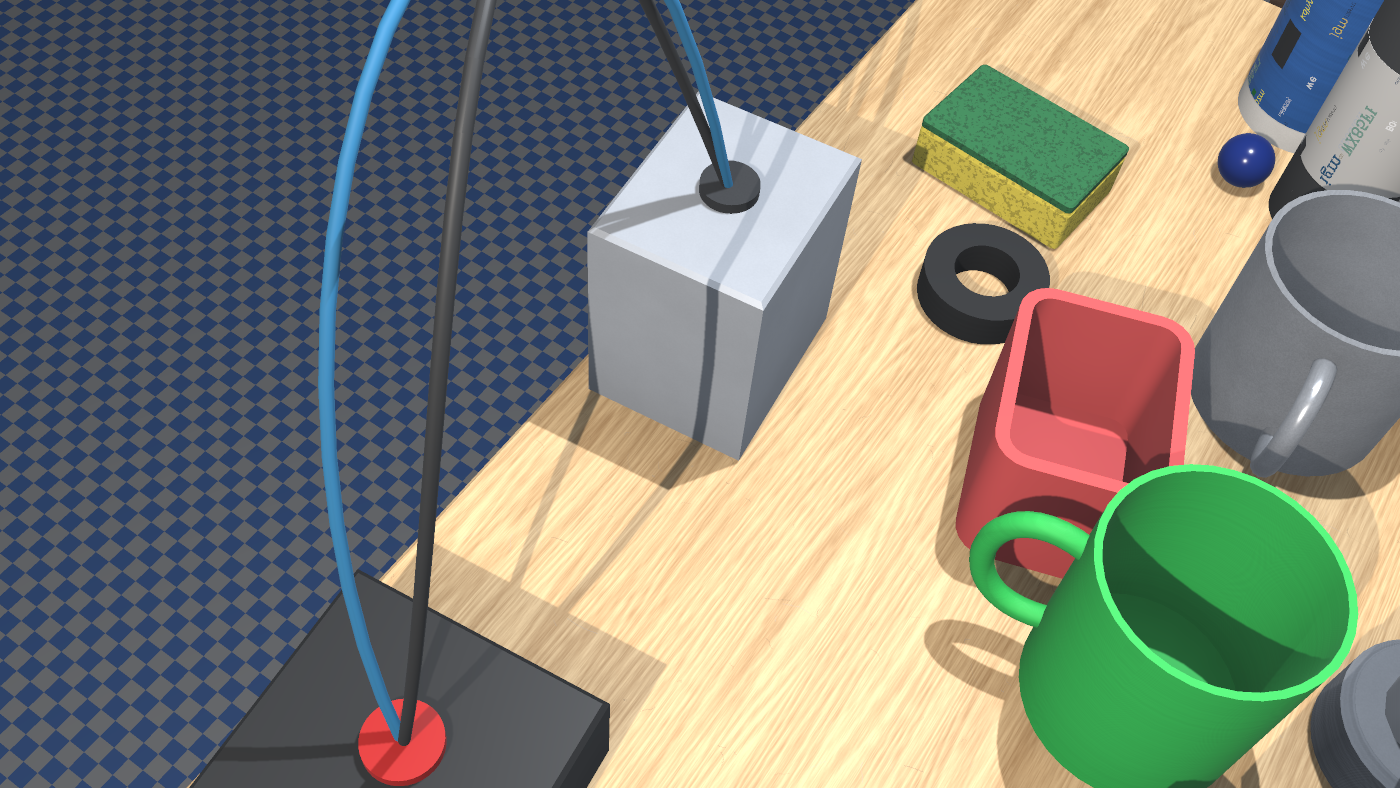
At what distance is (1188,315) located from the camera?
0.679m

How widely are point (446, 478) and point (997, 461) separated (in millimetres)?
1081

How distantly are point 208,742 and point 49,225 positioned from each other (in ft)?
2.433

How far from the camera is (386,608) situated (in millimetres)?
506

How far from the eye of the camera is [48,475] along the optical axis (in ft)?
4.965

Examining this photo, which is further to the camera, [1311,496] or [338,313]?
[338,313]

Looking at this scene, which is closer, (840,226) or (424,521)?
(424,521)

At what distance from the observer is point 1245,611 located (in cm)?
54.4

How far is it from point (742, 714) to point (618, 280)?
0.594 ft

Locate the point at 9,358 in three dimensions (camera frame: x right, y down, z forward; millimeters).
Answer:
(-807, -42, 1599)

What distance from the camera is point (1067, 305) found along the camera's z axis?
585mm

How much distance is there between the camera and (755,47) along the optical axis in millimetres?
1990

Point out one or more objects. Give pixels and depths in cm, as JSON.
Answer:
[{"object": "mug", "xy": [1195, 605], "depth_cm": 56.8}]

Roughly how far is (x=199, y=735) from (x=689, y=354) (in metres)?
0.996

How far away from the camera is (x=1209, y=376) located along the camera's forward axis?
63.1cm

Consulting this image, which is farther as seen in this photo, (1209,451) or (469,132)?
(1209,451)

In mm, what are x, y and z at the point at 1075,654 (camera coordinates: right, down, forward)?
(137, 95, 498)

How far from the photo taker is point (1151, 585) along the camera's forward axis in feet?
1.880
